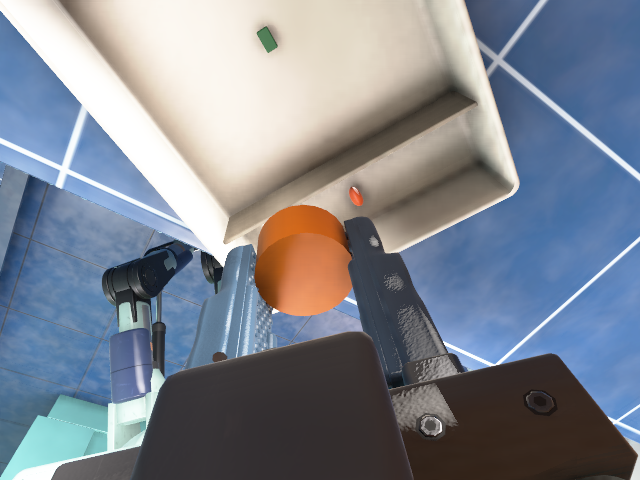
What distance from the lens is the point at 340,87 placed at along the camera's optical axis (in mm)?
239

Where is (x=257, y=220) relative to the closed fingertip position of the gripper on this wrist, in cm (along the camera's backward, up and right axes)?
(-8.7, 2.0, -3.3)

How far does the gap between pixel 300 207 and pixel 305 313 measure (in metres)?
0.04

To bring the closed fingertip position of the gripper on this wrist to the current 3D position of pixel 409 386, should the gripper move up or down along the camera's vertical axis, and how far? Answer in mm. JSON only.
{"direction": "down", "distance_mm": 18}

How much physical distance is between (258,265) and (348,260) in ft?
0.10

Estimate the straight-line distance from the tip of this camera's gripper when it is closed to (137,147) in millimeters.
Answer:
121

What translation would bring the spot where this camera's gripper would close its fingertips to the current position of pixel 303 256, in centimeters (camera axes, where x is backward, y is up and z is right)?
(2.3, 0.3, 0.0)

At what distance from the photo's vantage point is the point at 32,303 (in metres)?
1.29

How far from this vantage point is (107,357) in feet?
4.70

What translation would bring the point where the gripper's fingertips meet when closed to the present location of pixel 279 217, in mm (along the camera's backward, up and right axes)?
(13, 17, -9)

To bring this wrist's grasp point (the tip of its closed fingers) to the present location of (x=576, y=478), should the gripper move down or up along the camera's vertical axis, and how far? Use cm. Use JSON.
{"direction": "down", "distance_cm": 2.5}

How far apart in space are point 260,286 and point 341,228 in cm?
3.7

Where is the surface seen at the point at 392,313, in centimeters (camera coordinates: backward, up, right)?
(-10.0, -1.9, 1.8)

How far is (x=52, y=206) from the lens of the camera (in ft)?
3.69

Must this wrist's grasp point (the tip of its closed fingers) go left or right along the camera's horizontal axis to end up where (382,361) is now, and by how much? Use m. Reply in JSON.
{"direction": "right", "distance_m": 0.020}

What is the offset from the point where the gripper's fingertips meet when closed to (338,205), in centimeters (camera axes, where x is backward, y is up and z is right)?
(-12.1, 3.3, 1.9)

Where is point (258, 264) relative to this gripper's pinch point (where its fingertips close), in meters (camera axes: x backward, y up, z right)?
(0.023, 0.000, -0.016)

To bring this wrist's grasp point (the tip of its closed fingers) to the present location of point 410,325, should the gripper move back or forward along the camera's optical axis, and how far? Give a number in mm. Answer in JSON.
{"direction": "back", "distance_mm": 63}

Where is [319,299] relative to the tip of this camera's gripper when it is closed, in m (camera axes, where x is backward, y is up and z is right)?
(0.013, -0.014, 0.005)

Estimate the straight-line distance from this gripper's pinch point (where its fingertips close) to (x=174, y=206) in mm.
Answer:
101
